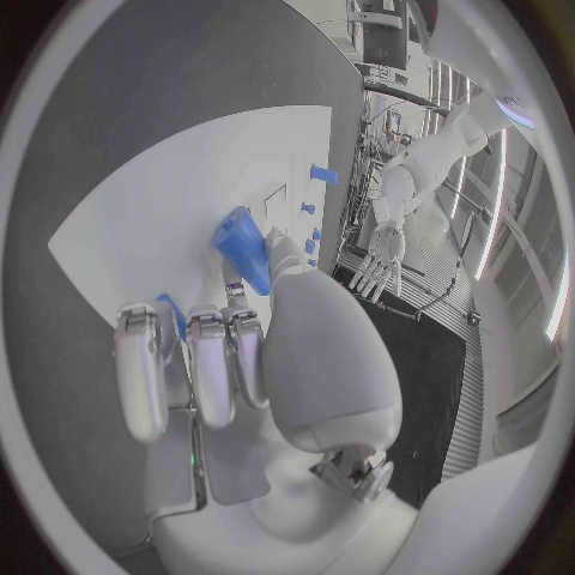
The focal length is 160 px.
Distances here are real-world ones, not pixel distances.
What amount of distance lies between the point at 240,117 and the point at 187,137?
51 millimetres

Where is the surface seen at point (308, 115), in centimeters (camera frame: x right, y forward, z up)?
(3.8, 18.1, 19.9)

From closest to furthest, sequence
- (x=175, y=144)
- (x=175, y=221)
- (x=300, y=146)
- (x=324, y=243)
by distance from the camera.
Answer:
(x=175, y=144), (x=175, y=221), (x=300, y=146), (x=324, y=243)

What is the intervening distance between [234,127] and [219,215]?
62mm

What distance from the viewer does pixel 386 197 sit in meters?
0.306

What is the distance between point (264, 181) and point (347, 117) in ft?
1.271

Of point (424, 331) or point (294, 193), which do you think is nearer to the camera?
point (294, 193)

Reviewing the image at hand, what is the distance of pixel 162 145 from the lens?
2.68 inches

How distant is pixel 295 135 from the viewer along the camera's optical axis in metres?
0.173

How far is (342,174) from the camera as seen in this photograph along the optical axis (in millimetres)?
437

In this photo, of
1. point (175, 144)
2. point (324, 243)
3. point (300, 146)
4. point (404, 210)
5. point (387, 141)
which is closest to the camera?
point (175, 144)

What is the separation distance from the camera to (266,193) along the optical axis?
16.7 centimetres

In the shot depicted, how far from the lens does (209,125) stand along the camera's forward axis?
0.288 ft

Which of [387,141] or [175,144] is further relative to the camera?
[387,141]

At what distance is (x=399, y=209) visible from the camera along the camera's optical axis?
30.0 centimetres

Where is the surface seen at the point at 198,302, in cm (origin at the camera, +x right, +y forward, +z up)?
(-7.7, 13.6, -1.1)

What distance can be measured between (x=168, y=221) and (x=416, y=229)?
1.144 metres

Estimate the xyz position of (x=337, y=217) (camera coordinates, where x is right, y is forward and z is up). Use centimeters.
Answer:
(20.5, 56.2, 20.9)

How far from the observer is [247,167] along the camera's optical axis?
0.132m

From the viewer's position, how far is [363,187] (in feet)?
2.243

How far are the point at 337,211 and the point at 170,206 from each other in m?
0.551

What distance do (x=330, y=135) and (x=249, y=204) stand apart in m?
0.251

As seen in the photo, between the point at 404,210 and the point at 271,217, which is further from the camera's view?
the point at 404,210
